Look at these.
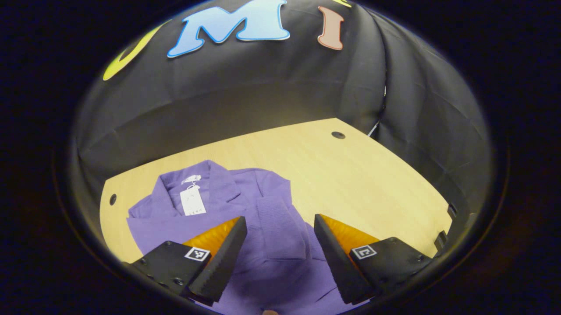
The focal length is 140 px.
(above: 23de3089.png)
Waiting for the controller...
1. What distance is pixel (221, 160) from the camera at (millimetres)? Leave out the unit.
374
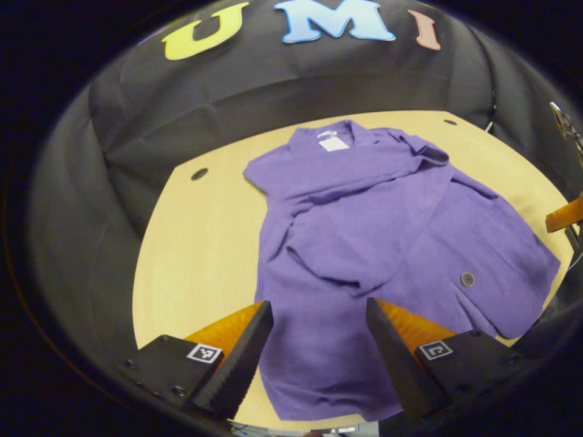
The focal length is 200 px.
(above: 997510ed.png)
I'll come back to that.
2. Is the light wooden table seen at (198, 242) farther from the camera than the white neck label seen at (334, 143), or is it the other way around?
white neck label
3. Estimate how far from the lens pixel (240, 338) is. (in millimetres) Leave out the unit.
86
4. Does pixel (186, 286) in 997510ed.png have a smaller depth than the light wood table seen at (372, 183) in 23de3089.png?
Yes
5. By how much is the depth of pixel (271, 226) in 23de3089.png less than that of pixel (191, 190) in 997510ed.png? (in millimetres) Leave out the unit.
274
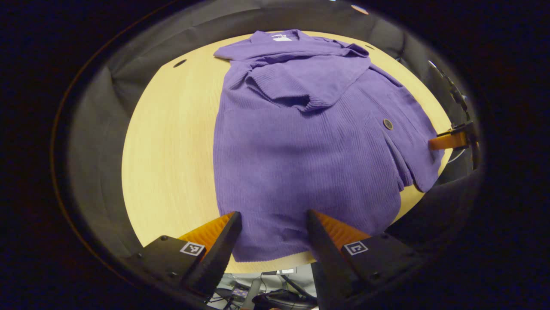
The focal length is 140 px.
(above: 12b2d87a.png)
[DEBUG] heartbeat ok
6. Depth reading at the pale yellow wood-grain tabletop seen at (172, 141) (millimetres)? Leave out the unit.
176
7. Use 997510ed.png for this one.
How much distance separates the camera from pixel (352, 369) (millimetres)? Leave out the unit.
118
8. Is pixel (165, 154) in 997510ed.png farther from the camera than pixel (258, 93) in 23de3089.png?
Yes
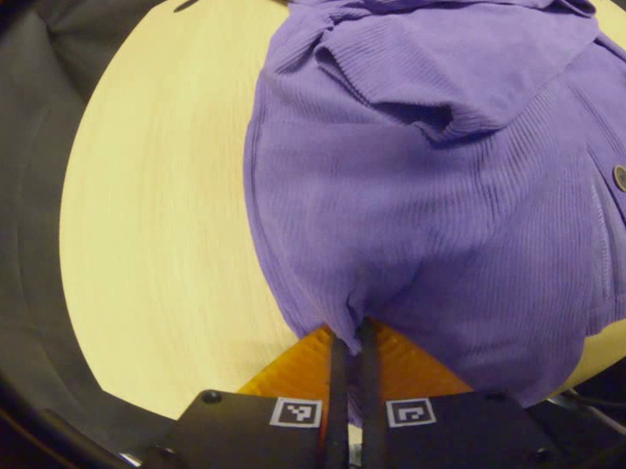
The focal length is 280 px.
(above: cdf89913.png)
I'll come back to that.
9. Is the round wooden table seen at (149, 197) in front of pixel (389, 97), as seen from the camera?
No
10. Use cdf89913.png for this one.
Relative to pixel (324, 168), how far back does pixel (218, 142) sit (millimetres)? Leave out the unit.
40
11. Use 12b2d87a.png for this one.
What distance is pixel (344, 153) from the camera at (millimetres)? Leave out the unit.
159
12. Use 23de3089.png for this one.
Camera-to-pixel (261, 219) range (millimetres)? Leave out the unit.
220
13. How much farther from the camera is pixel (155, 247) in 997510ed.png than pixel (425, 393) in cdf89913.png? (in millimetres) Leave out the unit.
277
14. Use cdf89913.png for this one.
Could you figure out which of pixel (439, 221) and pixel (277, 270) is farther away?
pixel (277, 270)
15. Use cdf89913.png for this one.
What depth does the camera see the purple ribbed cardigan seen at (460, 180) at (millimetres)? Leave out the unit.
134
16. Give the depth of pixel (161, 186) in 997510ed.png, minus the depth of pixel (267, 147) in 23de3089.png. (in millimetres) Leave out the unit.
323
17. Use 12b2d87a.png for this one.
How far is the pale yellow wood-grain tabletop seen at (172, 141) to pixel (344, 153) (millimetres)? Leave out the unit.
258
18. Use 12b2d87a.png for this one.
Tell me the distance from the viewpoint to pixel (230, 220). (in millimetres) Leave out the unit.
121
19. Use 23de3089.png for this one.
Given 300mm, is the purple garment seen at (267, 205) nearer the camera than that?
Yes
